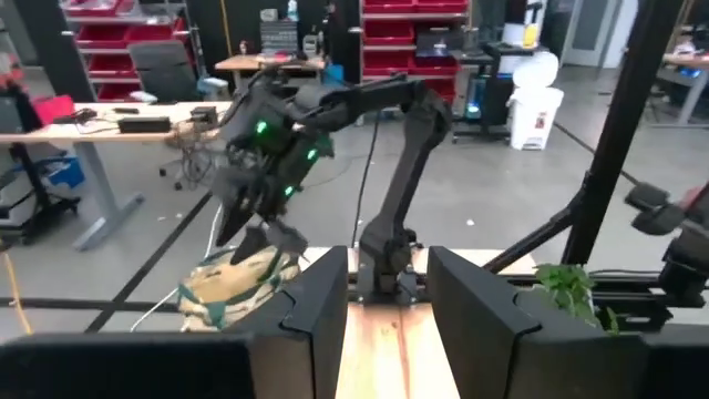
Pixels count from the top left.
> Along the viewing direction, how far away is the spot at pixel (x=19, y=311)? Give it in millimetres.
1864 millimetres
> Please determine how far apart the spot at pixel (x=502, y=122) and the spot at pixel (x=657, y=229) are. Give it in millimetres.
3697 millimetres
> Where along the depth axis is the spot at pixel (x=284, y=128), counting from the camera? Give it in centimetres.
45.4 centimetres
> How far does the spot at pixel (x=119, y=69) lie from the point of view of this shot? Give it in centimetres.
440.5 centimetres
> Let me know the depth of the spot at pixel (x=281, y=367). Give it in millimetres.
47 millimetres
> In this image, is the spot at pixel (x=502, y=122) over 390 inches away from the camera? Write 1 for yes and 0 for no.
0
